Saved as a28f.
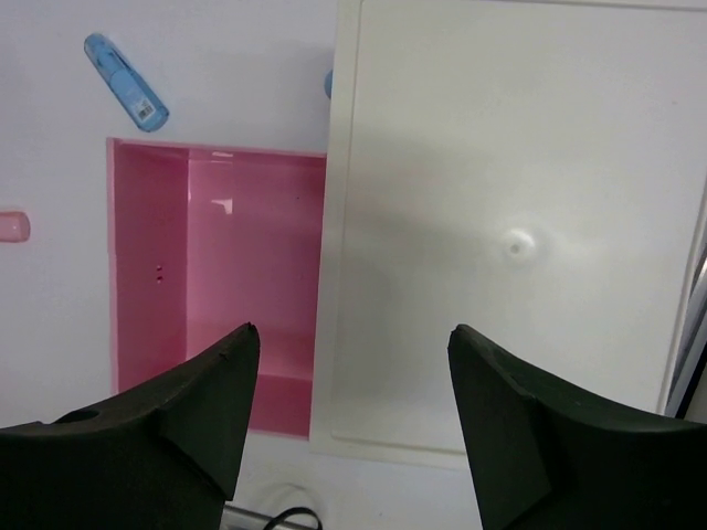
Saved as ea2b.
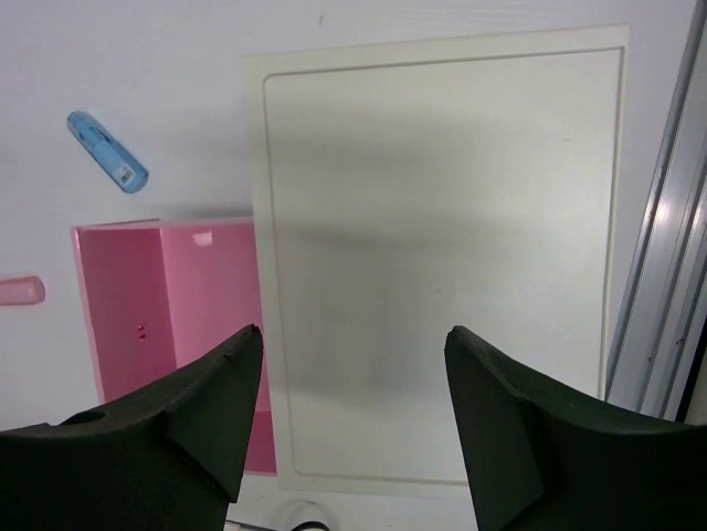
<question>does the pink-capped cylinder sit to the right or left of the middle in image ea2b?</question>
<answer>left</answer>
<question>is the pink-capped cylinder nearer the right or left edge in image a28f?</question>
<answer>left</answer>
